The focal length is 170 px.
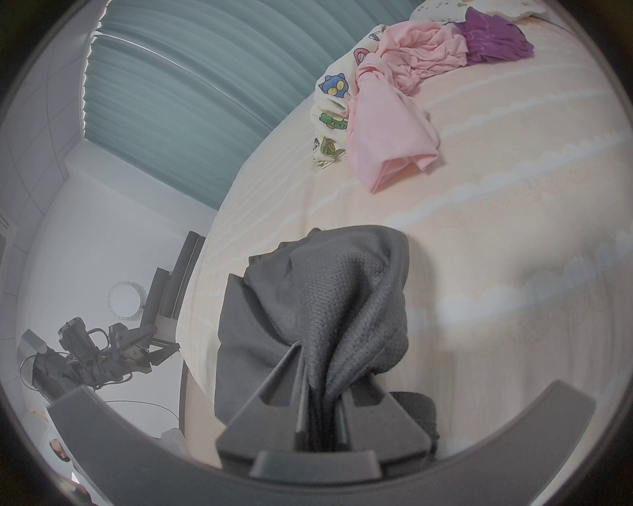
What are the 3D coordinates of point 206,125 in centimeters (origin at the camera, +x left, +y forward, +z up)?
(105.0, 121.9, 123.4)

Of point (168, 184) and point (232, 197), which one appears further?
point (168, 184)

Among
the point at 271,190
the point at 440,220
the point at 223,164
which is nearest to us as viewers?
the point at 440,220

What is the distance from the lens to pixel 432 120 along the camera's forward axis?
13.6 cm

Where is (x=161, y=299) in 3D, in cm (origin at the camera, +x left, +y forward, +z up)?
(198.2, 168.0, -58.4)

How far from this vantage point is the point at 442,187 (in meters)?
0.111

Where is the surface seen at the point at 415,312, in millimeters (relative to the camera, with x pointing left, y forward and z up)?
(-63, 96, -37)

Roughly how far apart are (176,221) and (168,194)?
0.423 metres

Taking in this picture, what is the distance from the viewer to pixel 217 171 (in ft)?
5.712

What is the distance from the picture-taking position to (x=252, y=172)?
2.448 feet

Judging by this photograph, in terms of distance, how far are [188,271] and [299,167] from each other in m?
2.360

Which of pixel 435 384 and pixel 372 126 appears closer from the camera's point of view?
pixel 435 384

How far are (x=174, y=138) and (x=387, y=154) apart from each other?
89.48 inches

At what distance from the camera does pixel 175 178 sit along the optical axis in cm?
177.2

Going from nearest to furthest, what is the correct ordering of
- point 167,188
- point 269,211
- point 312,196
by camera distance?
point 312,196 → point 269,211 → point 167,188

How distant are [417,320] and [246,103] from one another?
1.767m

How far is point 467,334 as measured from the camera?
7.0 centimetres

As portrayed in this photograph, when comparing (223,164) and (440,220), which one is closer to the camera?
(440,220)

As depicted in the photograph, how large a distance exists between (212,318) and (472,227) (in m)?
0.468

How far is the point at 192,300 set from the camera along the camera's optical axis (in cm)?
61.1

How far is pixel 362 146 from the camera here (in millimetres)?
148

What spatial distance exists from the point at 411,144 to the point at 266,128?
1691 millimetres

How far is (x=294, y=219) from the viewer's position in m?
0.247
